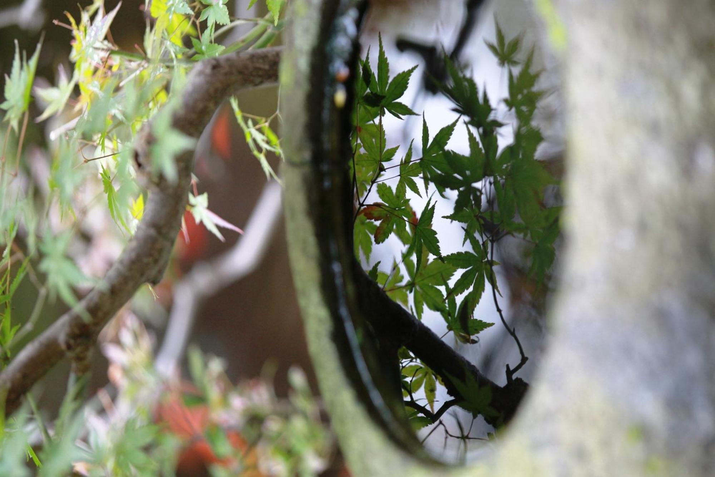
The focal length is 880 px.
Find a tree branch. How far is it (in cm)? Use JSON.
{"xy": [218, 276], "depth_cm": 100.7}
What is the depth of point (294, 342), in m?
0.988
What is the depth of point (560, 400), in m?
0.352
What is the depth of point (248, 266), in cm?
99.7
